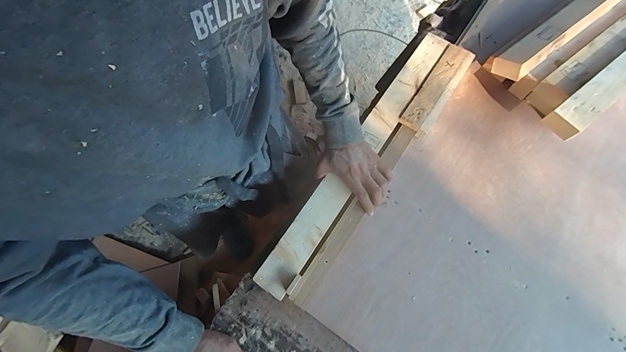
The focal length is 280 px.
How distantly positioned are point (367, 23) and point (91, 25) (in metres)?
2.153

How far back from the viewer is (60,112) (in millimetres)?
174

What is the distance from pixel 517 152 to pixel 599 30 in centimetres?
37.3

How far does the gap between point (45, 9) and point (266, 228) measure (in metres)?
1.264

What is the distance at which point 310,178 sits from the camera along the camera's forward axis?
0.732 meters

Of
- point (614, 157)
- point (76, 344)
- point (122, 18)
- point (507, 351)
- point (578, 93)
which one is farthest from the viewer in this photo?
point (76, 344)

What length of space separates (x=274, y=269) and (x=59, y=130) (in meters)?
0.373

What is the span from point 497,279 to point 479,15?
66.6 centimetres

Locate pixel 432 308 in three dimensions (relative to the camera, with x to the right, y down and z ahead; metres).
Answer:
(0.216, 0.239, 0.502)

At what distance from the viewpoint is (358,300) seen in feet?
1.637

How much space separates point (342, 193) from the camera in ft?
1.767

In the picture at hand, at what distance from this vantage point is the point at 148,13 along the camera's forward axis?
0.169 m

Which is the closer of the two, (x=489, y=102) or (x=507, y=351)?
(x=507, y=351)

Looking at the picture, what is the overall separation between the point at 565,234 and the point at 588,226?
0.055 m

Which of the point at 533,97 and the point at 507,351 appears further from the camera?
the point at 533,97

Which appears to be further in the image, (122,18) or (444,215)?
(444,215)

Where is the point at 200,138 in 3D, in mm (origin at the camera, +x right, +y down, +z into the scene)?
(-127, -43, 315)

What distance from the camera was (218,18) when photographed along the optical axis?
0.206 meters

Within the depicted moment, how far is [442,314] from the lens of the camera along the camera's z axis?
19.65 inches

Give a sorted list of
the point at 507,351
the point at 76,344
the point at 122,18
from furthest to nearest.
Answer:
the point at 76,344, the point at 507,351, the point at 122,18

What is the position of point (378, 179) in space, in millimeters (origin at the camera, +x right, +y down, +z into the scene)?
(124, 7, 526)

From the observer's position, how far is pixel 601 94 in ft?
1.790

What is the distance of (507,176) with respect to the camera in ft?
1.949
